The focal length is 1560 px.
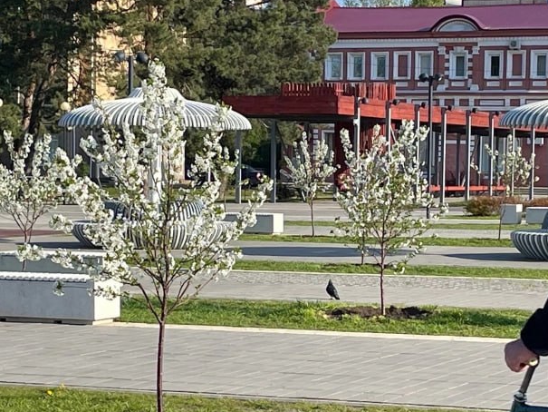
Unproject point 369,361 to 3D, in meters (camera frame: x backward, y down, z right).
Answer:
(-12.26, 1.22, 0.75)

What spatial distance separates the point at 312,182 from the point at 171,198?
30678mm

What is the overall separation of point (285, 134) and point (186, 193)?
70.0 metres

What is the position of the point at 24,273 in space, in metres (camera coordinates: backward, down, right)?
(-15.55, 0.67, -2.48)

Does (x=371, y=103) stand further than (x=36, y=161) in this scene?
Yes

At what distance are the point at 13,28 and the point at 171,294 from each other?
45.4m

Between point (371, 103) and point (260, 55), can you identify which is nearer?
point (371, 103)

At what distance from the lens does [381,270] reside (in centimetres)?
1663

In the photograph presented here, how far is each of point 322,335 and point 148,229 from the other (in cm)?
556

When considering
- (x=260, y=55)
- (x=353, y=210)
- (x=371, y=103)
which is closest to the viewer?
(x=353, y=210)

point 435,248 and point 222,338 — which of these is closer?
point 222,338

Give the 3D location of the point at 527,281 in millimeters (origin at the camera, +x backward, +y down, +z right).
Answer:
(-20189, 981, 3294)

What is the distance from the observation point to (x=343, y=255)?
26.5 metres

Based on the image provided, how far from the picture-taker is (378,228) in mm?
18181

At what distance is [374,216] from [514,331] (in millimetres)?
4001

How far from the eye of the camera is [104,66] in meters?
62.4

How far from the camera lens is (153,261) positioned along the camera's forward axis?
8.99 meters

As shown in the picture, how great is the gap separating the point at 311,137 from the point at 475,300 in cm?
6054

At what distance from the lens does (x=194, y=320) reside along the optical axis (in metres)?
15.2

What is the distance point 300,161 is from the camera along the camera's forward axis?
44648 millimetres

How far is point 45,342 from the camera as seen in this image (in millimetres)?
13508

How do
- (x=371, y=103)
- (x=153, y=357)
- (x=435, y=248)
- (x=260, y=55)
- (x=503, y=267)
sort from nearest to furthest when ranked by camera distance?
1. (x=153, y=357)
2. (x=503, y=267)
3. (x=435, y=248)
4. (x=371, y=103)
5. (x=260, y=55)

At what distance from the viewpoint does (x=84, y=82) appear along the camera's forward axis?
62.9 m
